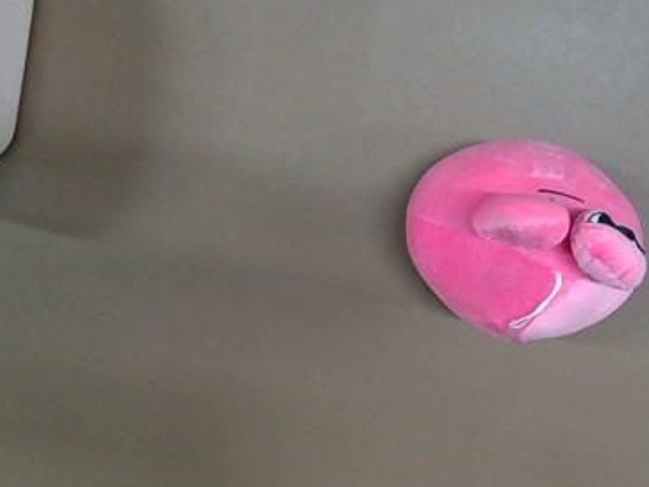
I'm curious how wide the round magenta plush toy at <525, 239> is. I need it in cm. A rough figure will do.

17 cm

